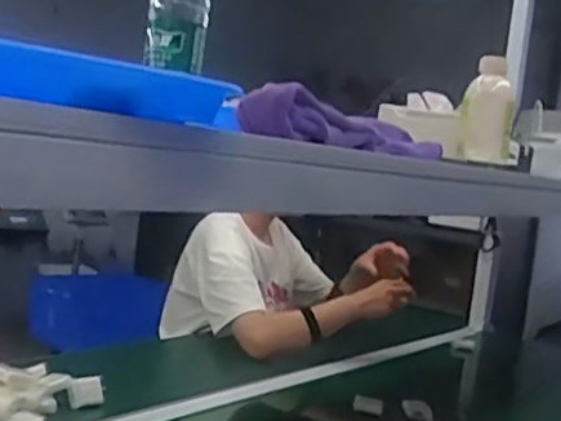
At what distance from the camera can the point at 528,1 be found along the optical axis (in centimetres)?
229.7

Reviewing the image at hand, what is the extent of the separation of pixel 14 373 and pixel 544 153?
108.2 cm

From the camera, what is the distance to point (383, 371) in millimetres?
1888

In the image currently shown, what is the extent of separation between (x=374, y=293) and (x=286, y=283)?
0.338 metres

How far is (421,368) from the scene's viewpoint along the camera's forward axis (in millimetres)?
1921

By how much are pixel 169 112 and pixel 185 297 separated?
1.294m

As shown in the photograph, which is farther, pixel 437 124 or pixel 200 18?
pixel 437 124

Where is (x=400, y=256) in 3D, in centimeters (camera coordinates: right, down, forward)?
(27.6, 10.5, 176.8)

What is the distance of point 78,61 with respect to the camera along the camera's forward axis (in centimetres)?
42.6

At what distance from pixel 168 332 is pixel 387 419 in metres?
0.747

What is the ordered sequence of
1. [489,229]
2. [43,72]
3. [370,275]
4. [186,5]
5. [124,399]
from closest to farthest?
1. [43,72]
2. [186,5]
3. [124,399]
4. [370,275]
5. [489,229]

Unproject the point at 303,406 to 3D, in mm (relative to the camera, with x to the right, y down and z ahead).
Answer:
(47, 397, 1552)

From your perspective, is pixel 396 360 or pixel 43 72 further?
pixel 396 360

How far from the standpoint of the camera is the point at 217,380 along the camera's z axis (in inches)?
63.80

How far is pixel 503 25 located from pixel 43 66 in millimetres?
2306

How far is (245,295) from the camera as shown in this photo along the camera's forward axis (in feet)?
5.248

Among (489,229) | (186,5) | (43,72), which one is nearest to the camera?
(43,72)

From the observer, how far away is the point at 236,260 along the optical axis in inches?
65.56

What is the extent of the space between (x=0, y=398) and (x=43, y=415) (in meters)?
0.064

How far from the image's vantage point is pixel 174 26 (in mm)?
811

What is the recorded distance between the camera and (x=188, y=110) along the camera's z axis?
49.4 cm

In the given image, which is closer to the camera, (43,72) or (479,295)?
(43,72)

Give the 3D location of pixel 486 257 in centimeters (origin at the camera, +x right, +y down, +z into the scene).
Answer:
(57.9, 13.2, 216.6)
